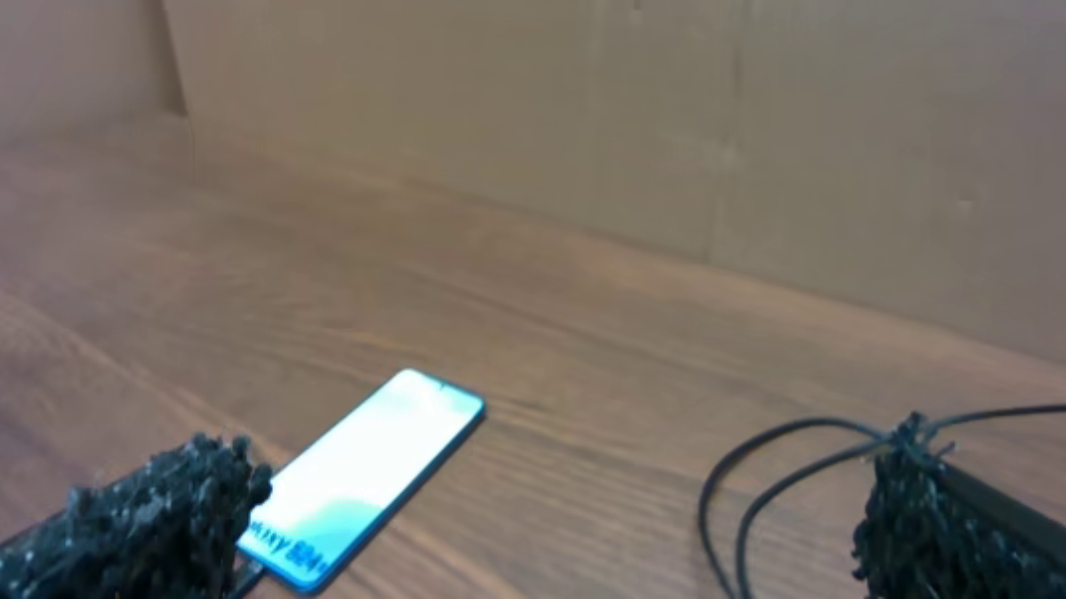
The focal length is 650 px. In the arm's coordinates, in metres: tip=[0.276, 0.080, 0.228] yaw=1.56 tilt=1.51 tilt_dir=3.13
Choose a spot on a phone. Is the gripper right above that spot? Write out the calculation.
Phone: pixel (347, 482)
Where the gripper would land: below the picture
Error right in the picture: about -0.115 m
Error up in the picture: about 0.198 m
Picture right, in the arm's axes = (cos(yaw), sin(yaw)) = (cos(1.56), sin(1.56)) = (0.011, 1.000)
Picture up, in the arm's axes = (-sin(yaw), cos(yaw)) = (-1.000, 0.011)
Move = error right * picture right + error up * picture up = -0.115 * (0.011, 1.000) + 0.198 * (-1.000, 0.011) = (-0.199, -0.113) m
Goal = tip + move = (0.276, 0.080) + (-0.199, -0.113) = (0.077, -0.033) m
Length of the move = sqrt((-0.199)^2 + (-0.113)^2) = 0.229 m
Lined up (within 0.02 m)? 0.229 >= 0.02, so no
